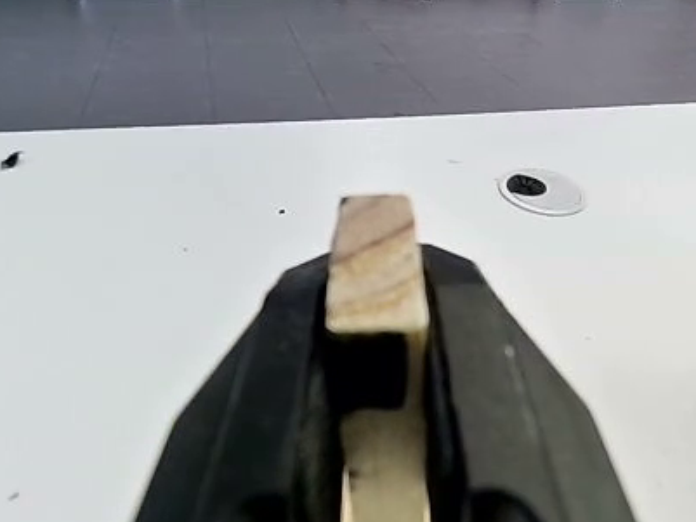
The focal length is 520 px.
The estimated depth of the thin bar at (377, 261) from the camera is 3.0 in.
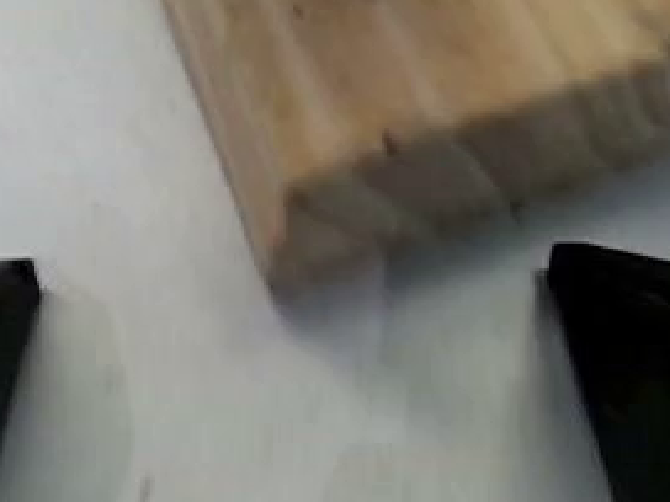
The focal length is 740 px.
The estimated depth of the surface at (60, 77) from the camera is 4.3 in.
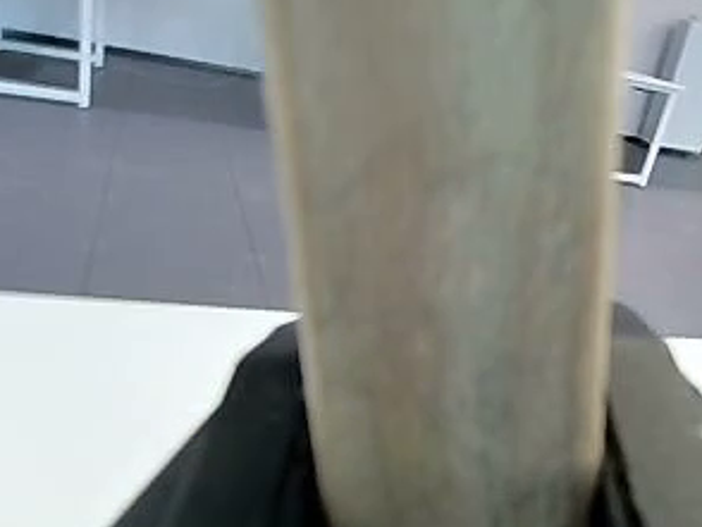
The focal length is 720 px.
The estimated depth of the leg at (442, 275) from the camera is 2.1 in.
